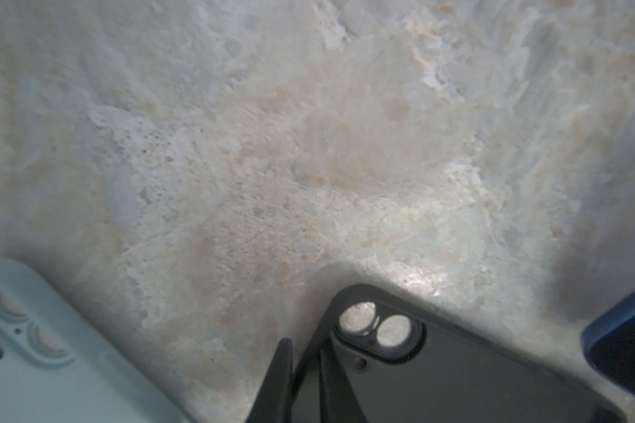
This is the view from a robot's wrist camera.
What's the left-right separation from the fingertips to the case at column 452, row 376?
right: 64 mm
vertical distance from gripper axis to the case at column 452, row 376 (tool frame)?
down: 18 mm
